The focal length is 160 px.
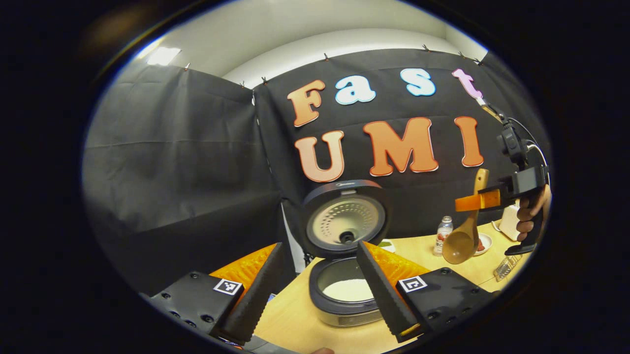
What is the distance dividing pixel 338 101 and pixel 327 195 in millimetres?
738

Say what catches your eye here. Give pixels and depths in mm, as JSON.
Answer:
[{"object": "open dark round rice cooker", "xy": [345, 276], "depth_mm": 384}]

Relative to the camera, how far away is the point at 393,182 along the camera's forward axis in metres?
0.720

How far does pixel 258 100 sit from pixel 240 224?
107.1 centimetres

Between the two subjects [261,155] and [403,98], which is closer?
[403,98]

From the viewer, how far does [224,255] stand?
0.611 metres

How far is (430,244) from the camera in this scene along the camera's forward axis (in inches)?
20.82

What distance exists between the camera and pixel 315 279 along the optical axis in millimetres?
314

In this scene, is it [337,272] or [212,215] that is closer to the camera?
[337,272]

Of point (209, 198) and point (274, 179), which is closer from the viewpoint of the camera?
point (209, 198)

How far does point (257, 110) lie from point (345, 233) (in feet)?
3.886

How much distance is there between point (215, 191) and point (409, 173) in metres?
0.960

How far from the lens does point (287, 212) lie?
44.83 inches

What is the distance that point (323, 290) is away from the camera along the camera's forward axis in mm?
340

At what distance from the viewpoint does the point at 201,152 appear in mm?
631

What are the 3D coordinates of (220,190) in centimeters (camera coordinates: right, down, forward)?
(-48.1, 6.8, 70.0)

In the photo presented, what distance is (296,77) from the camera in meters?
0.922

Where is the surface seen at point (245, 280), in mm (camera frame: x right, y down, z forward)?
(-45, 75, 74)
